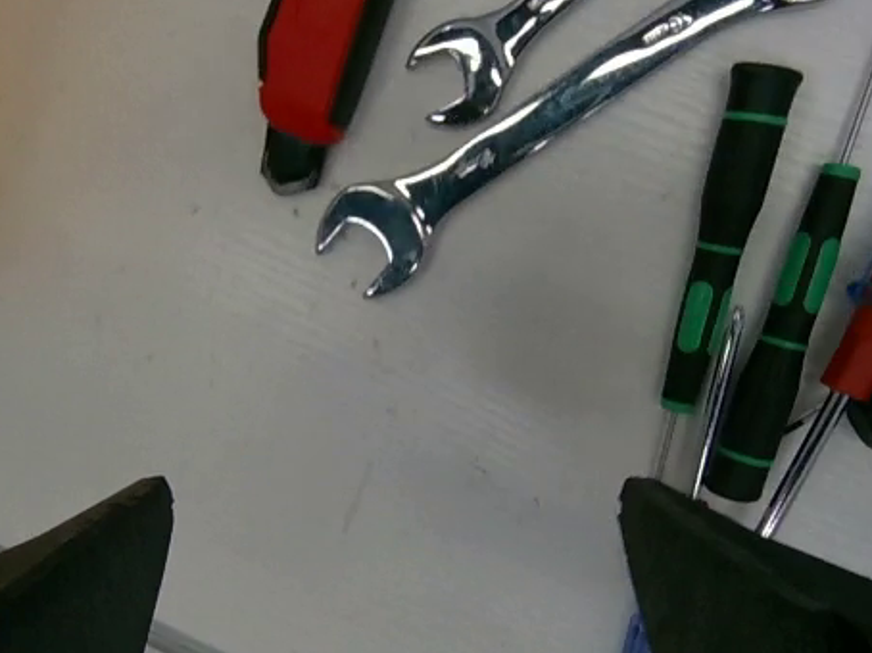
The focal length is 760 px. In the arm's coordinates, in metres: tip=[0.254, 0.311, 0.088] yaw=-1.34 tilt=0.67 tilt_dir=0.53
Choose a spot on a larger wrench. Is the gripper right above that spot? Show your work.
Larger wrench: at (586, 100)
Where the gripper would land: (469, 390)
Error right in the picture ≈ 0.035 m
Error up in the picture ≈ 0.088 m
Picture right, in the arm's axes = (cos(yaw), sin(yaw)) = (cos(-1.34), sin(-1.34)) = (0.229, -0.973)
Picture up, in the arm's axes = (-sin(yaw), cos(yaw)) = (0.973, 0.229)
Move = error right × picture right + error up × picture up = 0.035 × (0.229, -0.973) + 0.088 × (0.973, 0.229) = (0.094, -0.014) m
Goal = tip + move = (0.254, 0.311) + (0.094, -0.014) = (0.348, 0.297) m
Length of the move = √(0.094² + (-0.014)²) = 0.095 m
Lined up (within 0.02 m)? 0.095 ≥ 0.02, so no
